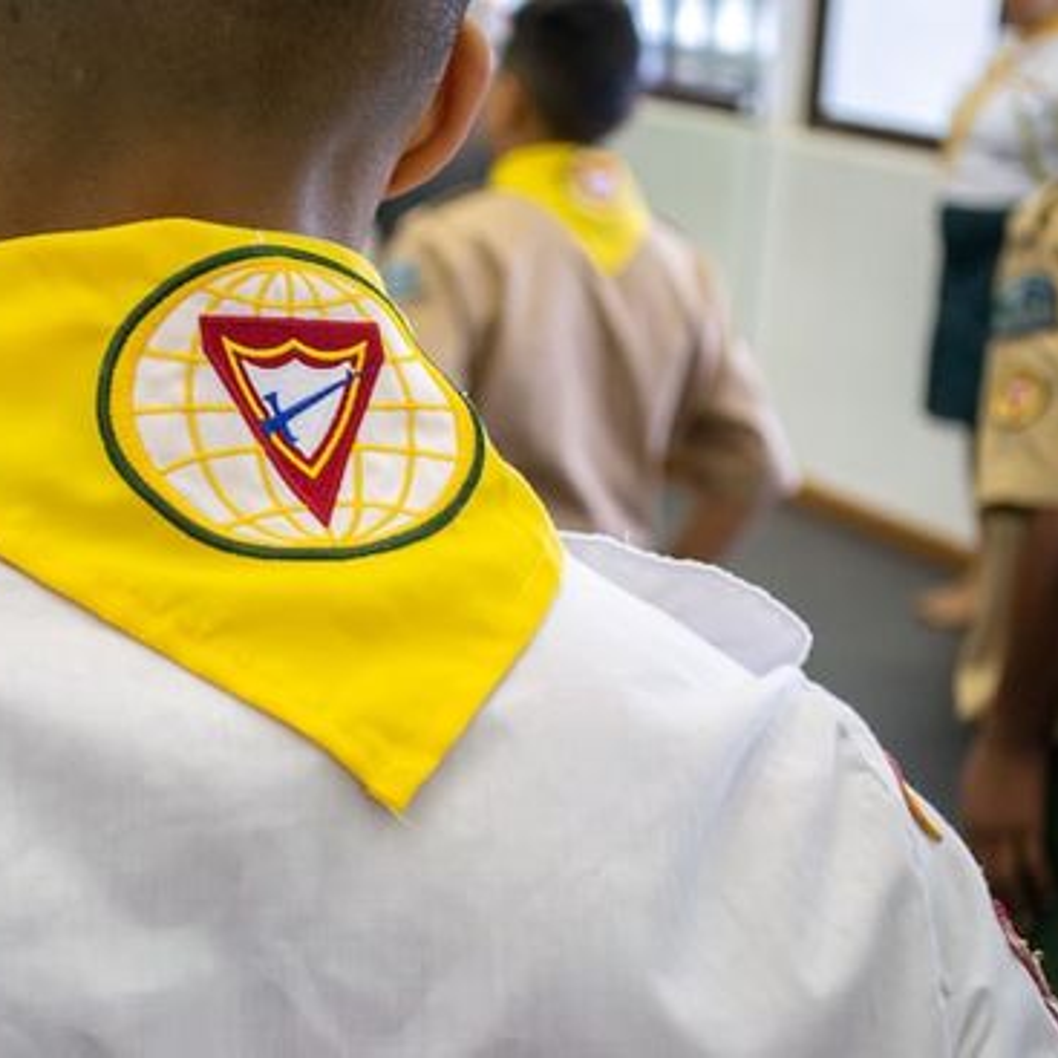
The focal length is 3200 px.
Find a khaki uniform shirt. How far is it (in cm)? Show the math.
Position in the image: (589, 361)
Opposite edges: (407, 226), (765, 491)
Apparent span = √((765 − 407)² + (491 − 226)²) = 445 px
Real span ≈ 40.0 cm
Depth = focal length × real span ÷ apparent span = 3200 × 40.0 ÷ 445 = 287.6 cm
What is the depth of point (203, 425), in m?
1.375
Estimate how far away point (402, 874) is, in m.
1.359
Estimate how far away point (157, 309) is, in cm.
138.1
